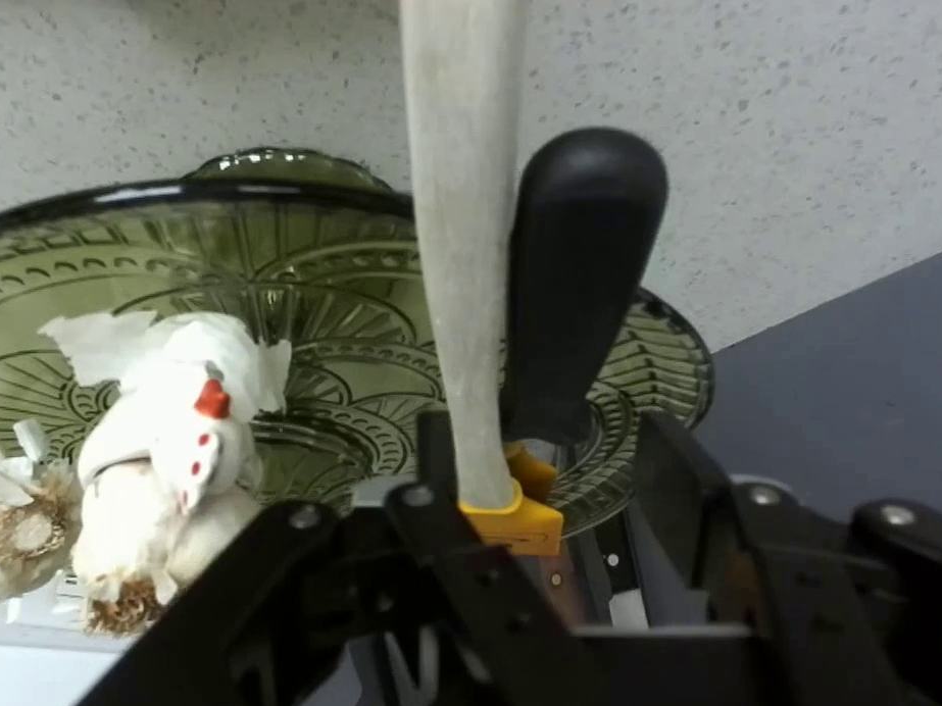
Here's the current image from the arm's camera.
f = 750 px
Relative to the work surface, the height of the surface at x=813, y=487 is 96 mm.
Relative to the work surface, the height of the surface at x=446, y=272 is 137 mm.
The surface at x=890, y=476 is 104 mm above the work surface.
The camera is 233 mm above the work surface.
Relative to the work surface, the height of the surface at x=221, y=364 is 130 mm.
